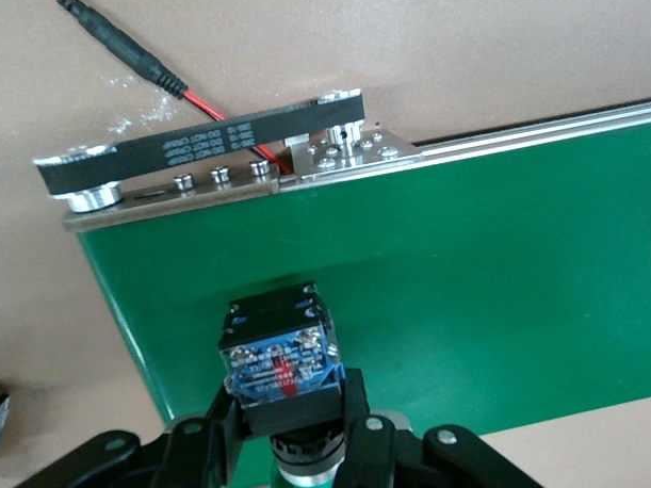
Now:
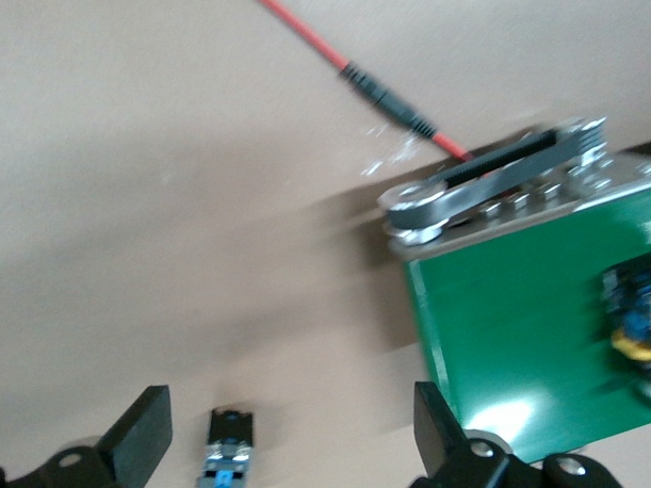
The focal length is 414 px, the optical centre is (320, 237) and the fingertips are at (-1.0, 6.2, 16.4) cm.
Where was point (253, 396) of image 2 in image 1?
[10, 374]
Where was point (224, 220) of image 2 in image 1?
out of view
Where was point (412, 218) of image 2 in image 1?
[69, 178]
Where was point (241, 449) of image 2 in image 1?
out of view
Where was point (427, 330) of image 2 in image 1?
[116, 312]
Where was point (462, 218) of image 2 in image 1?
[159, 190]
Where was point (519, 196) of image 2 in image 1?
[221, 168]
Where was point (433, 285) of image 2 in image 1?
[108, 262]
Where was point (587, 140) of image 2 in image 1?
[334, 113]
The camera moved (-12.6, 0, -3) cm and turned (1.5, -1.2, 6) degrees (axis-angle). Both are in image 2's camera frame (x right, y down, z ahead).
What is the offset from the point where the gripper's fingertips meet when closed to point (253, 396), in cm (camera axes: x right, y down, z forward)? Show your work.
Same point in image 1: (10, 374)
Lens distortion: small
Corrected for the turn = (10, 374) rotated by (-1.5, 1.2, -6) degrees = (37, 415)
Shift in x = 37 - 253 = -216 px
Pixels from centre = 37 - 320 = -283 px
Depth = (focal length * move right - pixels from centre * move ahead) / shift = (414 * (-12.6) - (-283) * (-3)) / (-216) = (-5216.4 - 849) / (-216) = -6065.4 / (-216) = 28.1 cm
Right of the camera = (x - centre x) * depth / focal length = (253 - 320) * 28.1 / 414 = -4.5 cm
Down from the camera = (y - centre y) * depth / focal length = (396 - 237) * 28.1 / 414 = 10.8 cm
From the fingertips = (right, down, depth) - fingertips = (-4.5, 10.8, 28.1) - (-1.0, 6.2, 16.4) = (-3.5, 4.6, 11.7) cm
If I closed now, would that point be between the fingertips? no
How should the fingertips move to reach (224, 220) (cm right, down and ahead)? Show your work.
Same point in image 1: out of view, so can't triangulate
Depth by eye ≈ 23.1 cm
Right of the camera = (x - centre x) * depth / focal length = (224 - 320) * 23.1 / 414 = -5.4 cm
Down from the camera = (y - centre y) * depth / focal length = (220 - 237) * 23.1 / 414 = -0.9 cm
From the fingertips = (right, down, depth) - fingertips = (-5.4, -0.9, 23.1) - (-1.0, 6.2, 16.4) = (-4.4, -7.1, 6.7) cm
If I closed now, would that point be between the fingertips? no
